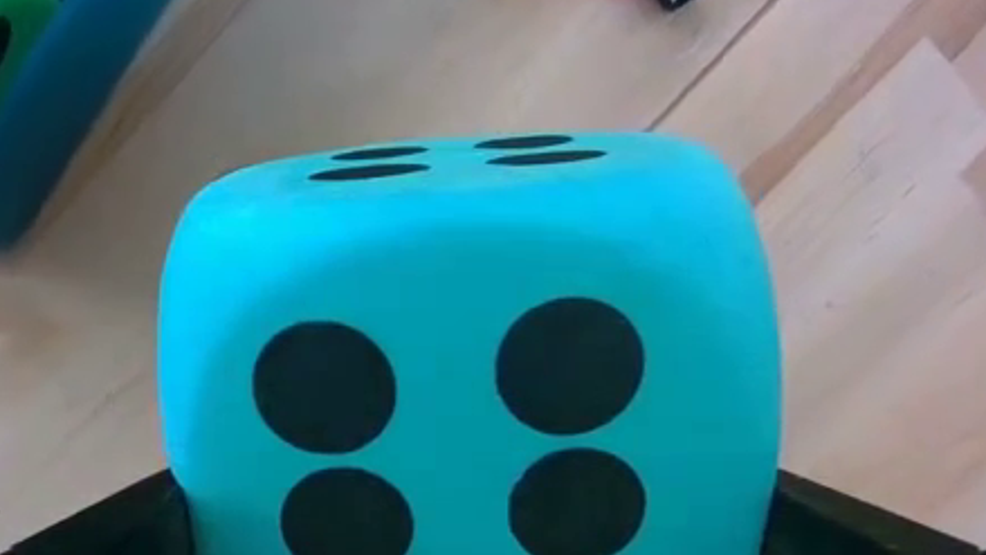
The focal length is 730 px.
Question: Suppose the image is mirrored so that its left and right trade places. Is the blue tray at pixel (108, 7) then on the right or left side?
Answer: right

Question: Which side of the blue tray at pixel (108, 7) would you tap to send it away from the middle of the picture, right or left?
Answer: right

